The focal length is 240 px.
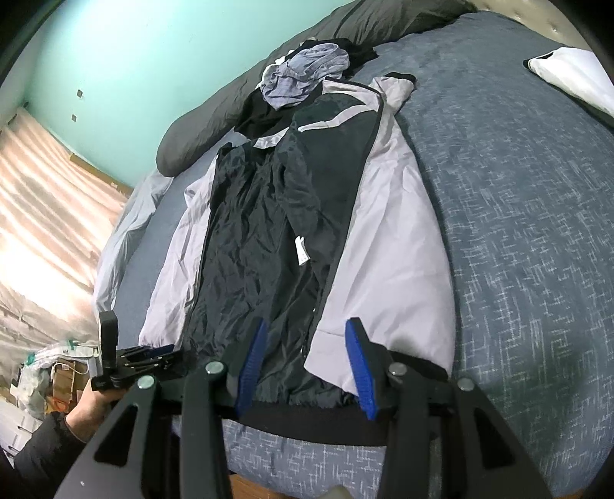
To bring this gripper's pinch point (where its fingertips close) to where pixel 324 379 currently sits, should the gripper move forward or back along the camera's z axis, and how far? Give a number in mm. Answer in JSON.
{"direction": "forward", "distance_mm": 50}

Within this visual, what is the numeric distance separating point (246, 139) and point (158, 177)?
0.98 meters

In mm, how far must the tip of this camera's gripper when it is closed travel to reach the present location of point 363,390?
56

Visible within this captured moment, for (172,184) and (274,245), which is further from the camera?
(172,184)

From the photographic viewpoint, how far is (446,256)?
0.563ft

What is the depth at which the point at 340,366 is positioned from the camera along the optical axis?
17.5 centimetres

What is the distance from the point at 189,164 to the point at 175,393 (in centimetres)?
139.5

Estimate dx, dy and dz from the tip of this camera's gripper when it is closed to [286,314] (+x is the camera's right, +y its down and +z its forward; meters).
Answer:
(-0.020, 0.025, 0.127)

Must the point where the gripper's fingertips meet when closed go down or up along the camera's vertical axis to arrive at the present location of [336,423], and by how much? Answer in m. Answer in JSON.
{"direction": "down", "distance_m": 0.102}

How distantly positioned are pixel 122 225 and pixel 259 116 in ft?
4.13

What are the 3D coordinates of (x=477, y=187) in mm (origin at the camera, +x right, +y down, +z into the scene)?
(185, -76, 188)

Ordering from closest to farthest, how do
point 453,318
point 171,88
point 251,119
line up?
1. point 453,318
2. point 251,119
3. point 171,88

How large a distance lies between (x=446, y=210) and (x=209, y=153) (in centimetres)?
112.8

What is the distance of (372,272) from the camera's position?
193mm

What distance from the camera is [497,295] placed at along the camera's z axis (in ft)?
0.43

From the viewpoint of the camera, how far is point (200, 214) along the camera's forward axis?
51.2 centimetres

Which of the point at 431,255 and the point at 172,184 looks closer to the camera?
the point at 431,255

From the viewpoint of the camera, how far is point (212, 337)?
31.2 centimetres

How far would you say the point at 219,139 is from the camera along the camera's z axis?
1.03 meters

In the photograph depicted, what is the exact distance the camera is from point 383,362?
0.279 feet

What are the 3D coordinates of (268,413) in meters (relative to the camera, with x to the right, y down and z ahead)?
(-0.035, 0.157, 0.200)

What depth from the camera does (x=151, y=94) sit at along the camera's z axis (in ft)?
3.30

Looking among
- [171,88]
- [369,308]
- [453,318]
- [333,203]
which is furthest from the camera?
[171,88]

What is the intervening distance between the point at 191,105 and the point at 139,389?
1.61 m

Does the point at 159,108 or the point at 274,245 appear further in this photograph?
the point at 159,108

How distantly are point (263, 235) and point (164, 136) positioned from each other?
4.358ft

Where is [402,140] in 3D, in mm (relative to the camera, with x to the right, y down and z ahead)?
(130, -157, 258)
